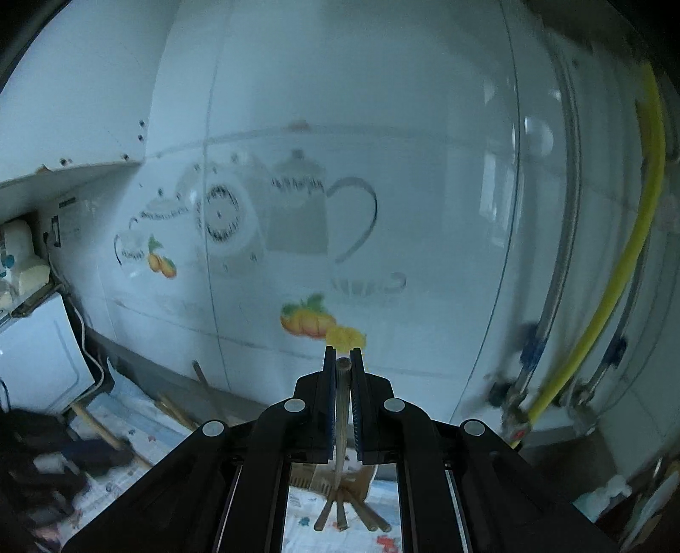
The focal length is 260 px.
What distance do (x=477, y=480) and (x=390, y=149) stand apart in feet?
0.783

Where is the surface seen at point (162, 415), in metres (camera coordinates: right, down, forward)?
(-0.337, 0.241, 0.372)

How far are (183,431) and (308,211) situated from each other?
43.4cm

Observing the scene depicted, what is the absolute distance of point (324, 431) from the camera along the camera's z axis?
0.240ft

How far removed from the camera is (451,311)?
25.0 centimetres

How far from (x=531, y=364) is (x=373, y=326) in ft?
0.593

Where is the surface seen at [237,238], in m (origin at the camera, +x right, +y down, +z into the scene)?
(-0.112, -0.056, 0.269)

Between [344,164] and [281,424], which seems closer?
[281,424]

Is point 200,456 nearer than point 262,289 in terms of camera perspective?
Yes

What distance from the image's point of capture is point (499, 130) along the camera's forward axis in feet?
0.582

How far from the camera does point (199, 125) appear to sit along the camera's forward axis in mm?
229

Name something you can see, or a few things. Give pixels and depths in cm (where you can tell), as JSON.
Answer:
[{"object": "holder", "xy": [327, 479], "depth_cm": 23.3}, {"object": "white appliance", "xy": [34, 353]}, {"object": "yellow hose", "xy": [608, 300]}]

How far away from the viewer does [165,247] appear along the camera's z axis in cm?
29.5

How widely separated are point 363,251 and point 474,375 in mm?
197

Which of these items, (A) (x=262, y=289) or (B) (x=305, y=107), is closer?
(B) (x=305, y=107)

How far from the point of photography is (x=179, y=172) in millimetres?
254

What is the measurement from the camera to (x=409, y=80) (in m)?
0.179

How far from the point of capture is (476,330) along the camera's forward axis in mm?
251
